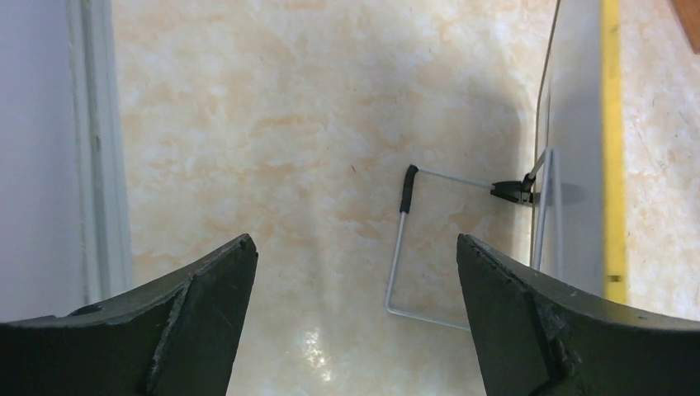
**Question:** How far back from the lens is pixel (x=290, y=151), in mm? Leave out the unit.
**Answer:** 359

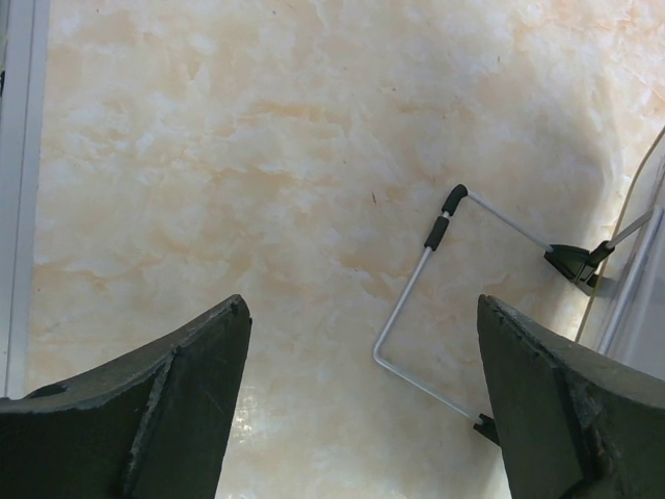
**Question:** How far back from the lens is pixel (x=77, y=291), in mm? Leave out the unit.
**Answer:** 265

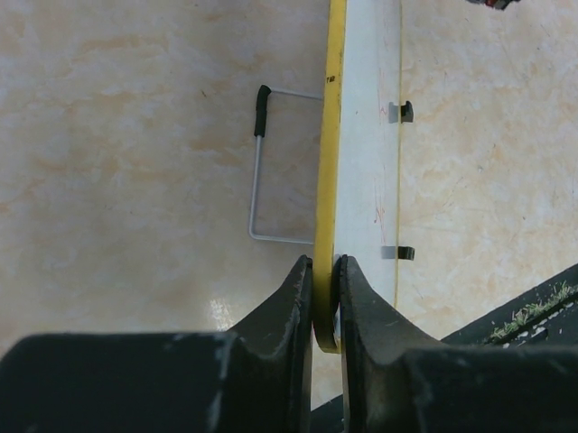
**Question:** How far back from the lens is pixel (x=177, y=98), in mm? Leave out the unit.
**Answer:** 373

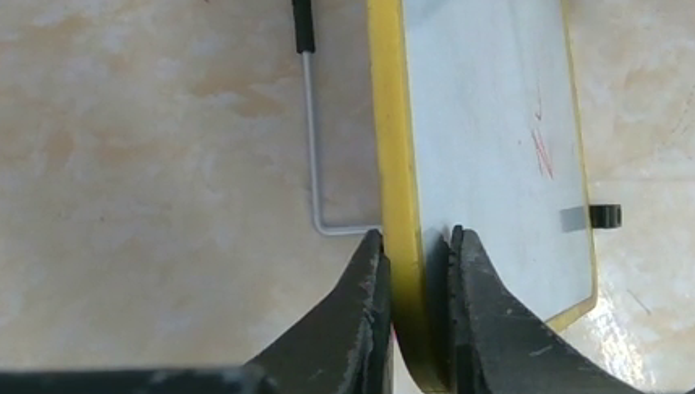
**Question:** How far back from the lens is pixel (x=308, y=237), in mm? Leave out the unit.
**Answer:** 379

